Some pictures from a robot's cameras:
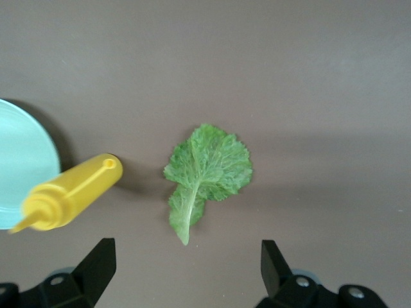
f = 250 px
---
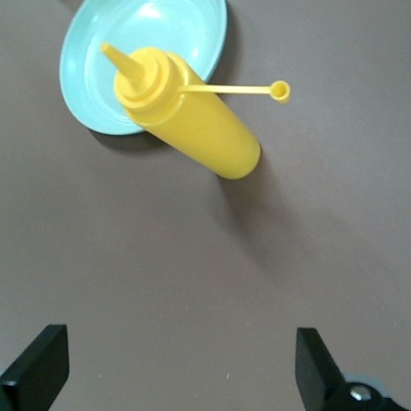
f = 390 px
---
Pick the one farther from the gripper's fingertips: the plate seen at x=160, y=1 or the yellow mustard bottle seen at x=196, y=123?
plate

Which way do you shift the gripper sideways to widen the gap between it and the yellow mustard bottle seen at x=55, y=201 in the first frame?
right

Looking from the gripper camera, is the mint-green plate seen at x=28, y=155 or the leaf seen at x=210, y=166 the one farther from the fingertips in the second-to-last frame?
mint-green plate

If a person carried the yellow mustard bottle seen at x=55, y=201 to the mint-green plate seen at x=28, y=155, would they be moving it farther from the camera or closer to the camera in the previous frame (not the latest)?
farther

